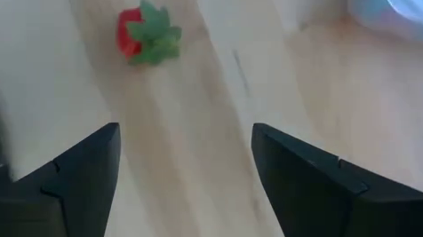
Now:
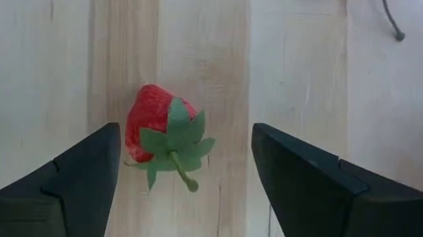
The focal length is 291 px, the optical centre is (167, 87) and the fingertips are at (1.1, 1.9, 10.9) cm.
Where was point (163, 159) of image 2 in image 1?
[149, 48]
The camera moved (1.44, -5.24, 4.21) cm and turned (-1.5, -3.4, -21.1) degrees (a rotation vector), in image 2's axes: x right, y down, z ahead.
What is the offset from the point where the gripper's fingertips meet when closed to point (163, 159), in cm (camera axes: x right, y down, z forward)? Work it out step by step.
Match in image 1: (149, 48)
Lens distortion: small
Corrected for the turn = (149, 48) rotated by (1.5, 3.4, 21.1) degrees = (183, 40)
Shift in y = 40 − 159 = -119 px
Pixels from centre = 40 − 87 = -47 px
Depth = (focal length × move down − pixels from centre × move ahead) / shift = (291 × (-5.24) − (-47) × 4.21) / (-119) = (-1524.84 − (-197.87)) / (-119) = -1326.97 / (-119) = 11.2 cm
Right of the camera = (x − centre x) × depth / focal length = (163 − 167) × 11.2 / 291 = -0.2 cm
Down from the camera = (y − centre y) × depth / focal length = (159 − 87) × 11.2 / 291 = 2.8 cm
Offset = (right, down, depth) − fingertips = (-0.2, 2.8, 11.2) − (1.1, 1.9, 10.9) = (-1.3, 0.9, 0.3) cm
Would the fingertips close on that exact spot? yes
